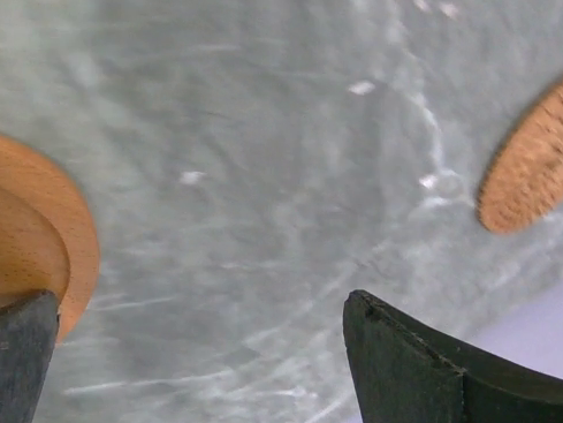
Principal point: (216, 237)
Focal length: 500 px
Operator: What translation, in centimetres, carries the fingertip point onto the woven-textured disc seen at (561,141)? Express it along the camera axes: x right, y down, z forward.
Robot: 17.7, -6.6, 9.6
